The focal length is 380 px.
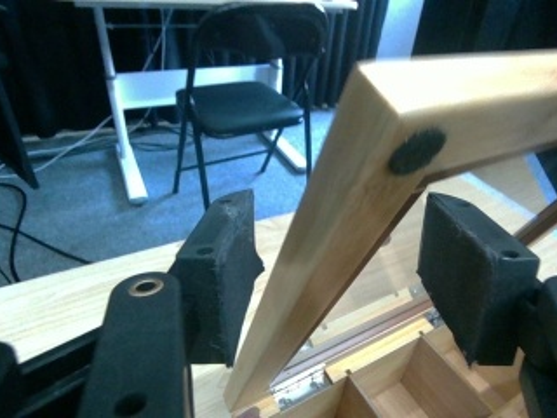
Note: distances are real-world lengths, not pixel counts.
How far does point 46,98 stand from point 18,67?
168mm

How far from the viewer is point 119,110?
1.615m

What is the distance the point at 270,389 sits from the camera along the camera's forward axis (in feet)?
0.781

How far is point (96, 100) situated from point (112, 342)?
2.125m

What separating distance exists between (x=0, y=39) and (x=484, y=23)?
1853 mm

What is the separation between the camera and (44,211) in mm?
1468

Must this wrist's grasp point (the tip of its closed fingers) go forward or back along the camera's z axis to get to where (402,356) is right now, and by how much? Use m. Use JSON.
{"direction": "forward", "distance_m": 0.171}

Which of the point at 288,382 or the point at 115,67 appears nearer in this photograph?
the point at 288,382

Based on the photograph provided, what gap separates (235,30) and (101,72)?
1.100 m

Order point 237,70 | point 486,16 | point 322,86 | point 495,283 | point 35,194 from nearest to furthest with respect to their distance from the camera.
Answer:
point 495,283 → point 486,16 → point 35,194 → point 237,70 → point 322,86

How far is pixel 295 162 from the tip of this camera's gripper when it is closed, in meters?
1.673

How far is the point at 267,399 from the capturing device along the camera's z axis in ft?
0.768

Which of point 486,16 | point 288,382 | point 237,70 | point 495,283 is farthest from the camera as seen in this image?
point 237,70

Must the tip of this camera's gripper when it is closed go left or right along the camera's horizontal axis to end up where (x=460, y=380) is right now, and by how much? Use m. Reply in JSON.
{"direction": "right", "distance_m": 0.110}

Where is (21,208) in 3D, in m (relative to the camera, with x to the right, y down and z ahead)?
(-0.961, -0.003, 1.481)

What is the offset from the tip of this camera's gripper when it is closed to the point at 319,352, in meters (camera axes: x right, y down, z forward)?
(0.010, 0.089, 0.141)

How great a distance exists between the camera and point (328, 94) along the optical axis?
2388 millimetres

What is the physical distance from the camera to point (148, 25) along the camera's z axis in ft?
5.713

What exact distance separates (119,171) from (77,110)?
473 millimetres

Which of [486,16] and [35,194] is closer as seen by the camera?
[486,16]

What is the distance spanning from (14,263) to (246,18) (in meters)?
1.039

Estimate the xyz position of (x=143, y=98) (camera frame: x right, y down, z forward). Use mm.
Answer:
(-586, -483, 1693)

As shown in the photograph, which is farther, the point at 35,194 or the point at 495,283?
the point at 35,194

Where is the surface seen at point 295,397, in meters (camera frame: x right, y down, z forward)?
(0.011, 0.120, 0.238)

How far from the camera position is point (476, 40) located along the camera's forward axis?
115.5 centimetres

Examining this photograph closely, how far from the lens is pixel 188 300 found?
0.078 metres

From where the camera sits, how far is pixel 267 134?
79.02 inches
